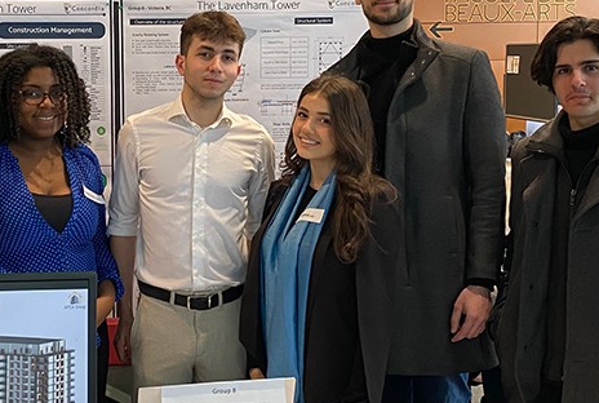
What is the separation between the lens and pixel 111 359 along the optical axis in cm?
357

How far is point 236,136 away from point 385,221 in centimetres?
62

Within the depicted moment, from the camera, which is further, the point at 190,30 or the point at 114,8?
the point at 114,8

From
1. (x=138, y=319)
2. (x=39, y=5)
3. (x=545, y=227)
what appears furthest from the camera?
(x=39, y=5)

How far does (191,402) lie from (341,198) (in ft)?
2.24

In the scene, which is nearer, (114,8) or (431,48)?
(431,48)

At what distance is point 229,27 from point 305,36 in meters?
1.25

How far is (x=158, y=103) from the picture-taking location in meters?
3.57

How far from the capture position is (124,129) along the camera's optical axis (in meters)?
2.54

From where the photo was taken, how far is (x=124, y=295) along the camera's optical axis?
2.58 meters

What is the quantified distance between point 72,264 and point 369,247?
835 millimetres

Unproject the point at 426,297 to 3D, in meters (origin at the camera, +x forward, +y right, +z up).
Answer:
(2.33, 0.34, -0.26)

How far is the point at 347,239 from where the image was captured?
6.73 feet

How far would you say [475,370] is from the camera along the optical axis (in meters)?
2.41

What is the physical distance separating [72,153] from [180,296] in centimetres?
52

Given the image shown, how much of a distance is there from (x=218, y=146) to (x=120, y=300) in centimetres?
57

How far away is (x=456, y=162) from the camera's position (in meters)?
2.35

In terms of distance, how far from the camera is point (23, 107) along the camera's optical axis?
2.29m

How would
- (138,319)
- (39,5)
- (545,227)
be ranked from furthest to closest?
(39,5), (138,319), (545,227)

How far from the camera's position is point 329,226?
82.9 inches

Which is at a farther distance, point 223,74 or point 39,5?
point 39,5

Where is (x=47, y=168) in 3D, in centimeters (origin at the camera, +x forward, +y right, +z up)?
(236, -72, 9)

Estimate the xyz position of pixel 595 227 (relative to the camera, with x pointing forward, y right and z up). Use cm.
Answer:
(202, 68, -6)
